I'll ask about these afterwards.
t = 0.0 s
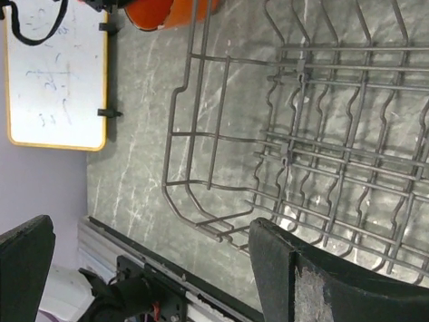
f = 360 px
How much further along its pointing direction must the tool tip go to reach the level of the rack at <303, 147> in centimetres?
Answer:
18.0
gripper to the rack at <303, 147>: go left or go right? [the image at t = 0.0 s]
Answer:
right
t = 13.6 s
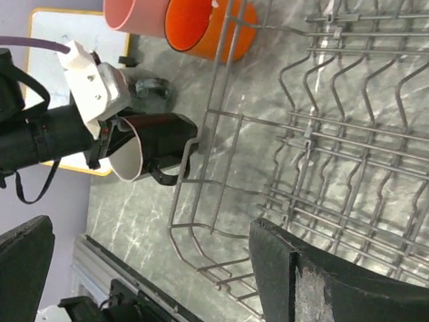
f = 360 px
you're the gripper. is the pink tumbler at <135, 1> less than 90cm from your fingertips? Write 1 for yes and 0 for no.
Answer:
1
